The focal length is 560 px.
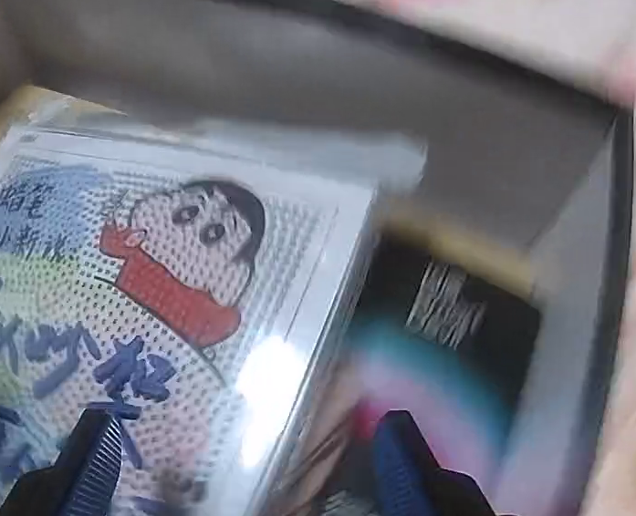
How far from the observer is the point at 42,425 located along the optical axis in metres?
0.168

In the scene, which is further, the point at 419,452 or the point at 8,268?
the point at 8,268

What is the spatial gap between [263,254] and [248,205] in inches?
0.84

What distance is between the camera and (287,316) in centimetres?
18.5

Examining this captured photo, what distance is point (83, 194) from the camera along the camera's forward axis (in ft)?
0.683

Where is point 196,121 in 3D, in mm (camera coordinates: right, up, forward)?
(-55, 63, 249)

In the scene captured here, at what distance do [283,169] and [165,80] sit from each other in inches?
3.14

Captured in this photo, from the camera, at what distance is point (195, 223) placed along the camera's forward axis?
20.1cm

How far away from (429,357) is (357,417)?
0.032 metres

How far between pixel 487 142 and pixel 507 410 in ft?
0.323

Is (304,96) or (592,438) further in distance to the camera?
(304,96)

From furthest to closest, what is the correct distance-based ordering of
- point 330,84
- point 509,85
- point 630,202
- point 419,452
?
point 330,84 → point 509,85 → point 630,202 → point 419,452

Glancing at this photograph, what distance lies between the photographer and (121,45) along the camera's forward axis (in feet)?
0.764

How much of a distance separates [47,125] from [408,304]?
0.584ft

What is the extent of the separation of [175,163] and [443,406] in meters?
0.136

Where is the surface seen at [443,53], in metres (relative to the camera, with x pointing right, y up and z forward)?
(0.045, 0.071, 0.184)

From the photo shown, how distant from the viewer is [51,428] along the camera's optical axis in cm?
16.7

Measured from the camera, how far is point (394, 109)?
0.689 ft

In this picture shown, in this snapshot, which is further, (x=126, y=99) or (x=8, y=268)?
(x=126, y=99)

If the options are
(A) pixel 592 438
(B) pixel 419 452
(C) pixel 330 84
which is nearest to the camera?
(B) pixel 419 452

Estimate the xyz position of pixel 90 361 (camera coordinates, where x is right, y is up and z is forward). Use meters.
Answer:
(-0.077, -0.035, 0.178)

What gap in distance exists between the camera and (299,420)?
171 mm

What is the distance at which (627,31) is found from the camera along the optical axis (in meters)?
0.347
